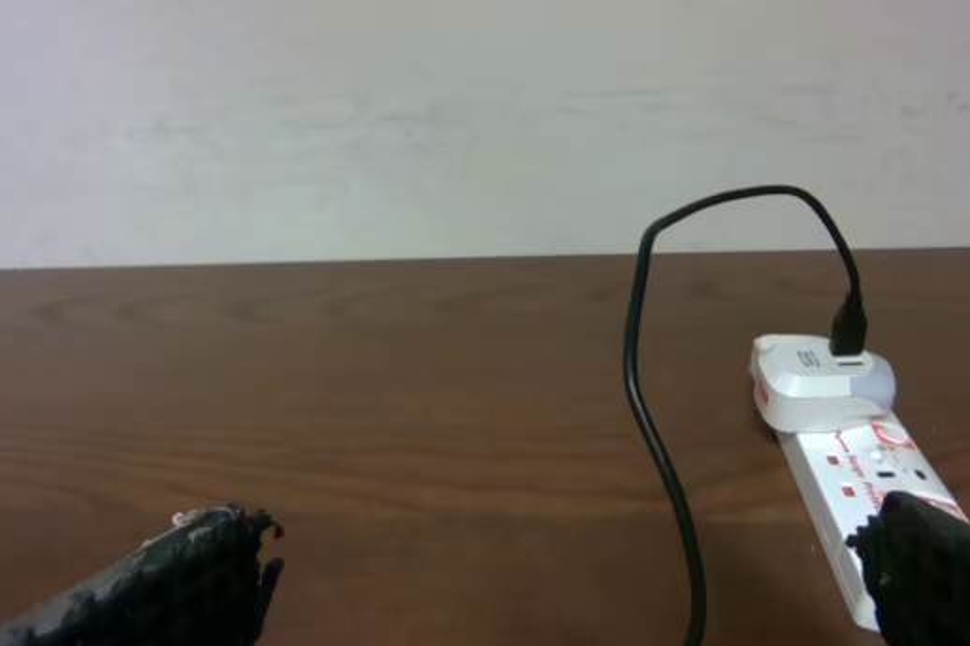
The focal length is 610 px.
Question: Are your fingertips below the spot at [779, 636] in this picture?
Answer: No.

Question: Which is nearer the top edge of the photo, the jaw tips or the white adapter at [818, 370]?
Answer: The white adapter at [818, 370] is closer to the top edge than the jaw tips.

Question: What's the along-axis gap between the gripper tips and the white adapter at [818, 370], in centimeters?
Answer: Around 22.4 centimeters to go.

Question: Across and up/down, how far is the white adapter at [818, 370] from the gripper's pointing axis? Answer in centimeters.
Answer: Move 14.5 centimeters right and 8.4 centimeters down.

